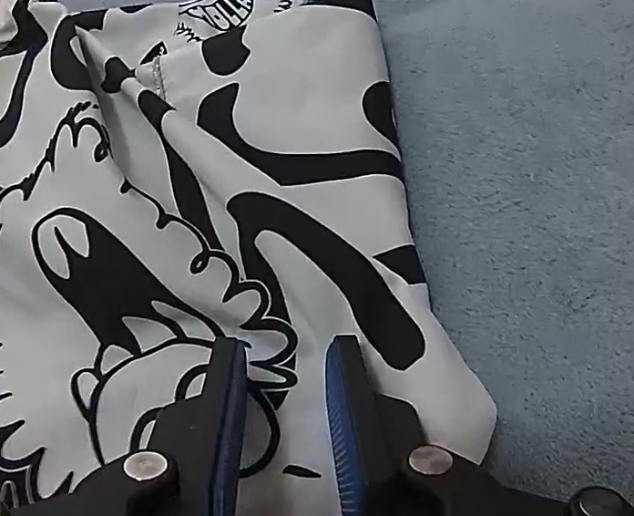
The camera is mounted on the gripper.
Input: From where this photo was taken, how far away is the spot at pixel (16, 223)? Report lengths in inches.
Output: 6.8 in
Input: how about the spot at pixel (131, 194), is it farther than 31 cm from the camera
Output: Nope
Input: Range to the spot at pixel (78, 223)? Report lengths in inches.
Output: 6.6 in
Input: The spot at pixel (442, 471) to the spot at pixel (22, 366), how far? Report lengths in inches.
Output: 5.2 in
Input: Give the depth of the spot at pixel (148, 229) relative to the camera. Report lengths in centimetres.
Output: 16.7 cm
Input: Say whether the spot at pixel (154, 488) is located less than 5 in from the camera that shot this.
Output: Yep
